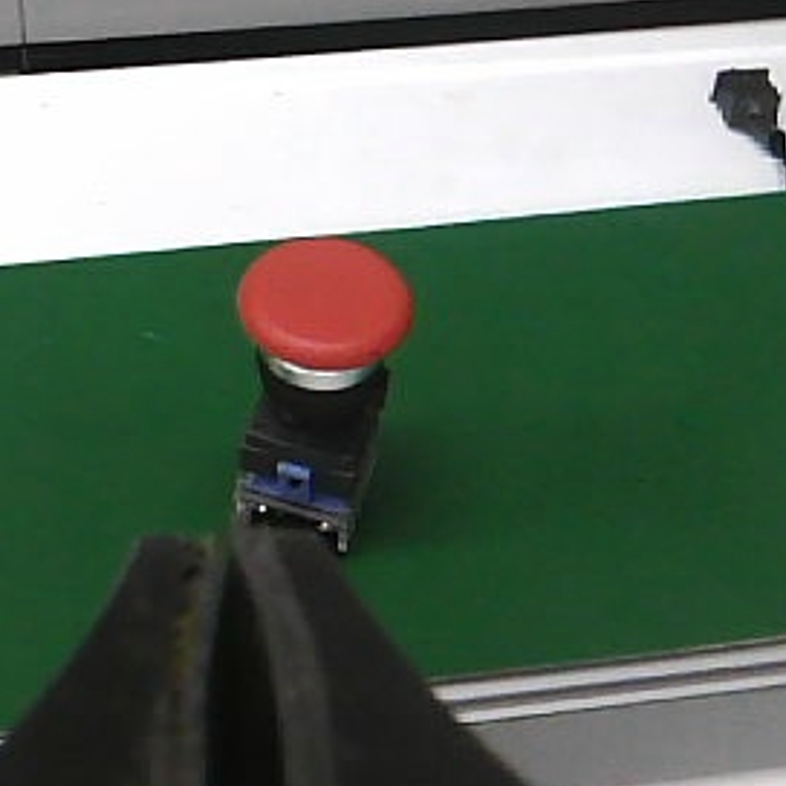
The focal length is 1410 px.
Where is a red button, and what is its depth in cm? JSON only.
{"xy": [327, 307], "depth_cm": 29.8}
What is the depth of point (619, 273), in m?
0.420
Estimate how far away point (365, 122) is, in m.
0.573
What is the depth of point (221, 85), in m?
0.587
